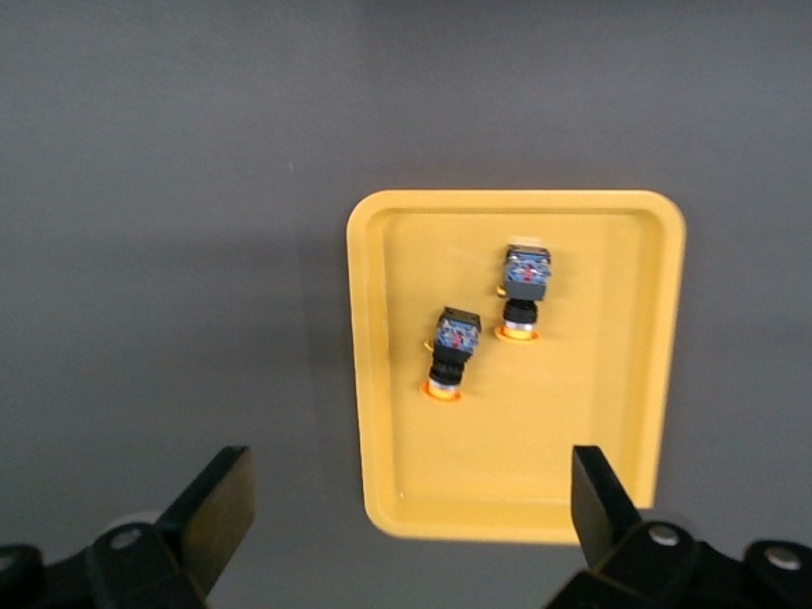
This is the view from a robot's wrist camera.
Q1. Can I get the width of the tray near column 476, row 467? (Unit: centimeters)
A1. 26.7 centimeters

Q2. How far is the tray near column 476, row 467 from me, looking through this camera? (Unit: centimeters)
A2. 52.4 centimeters

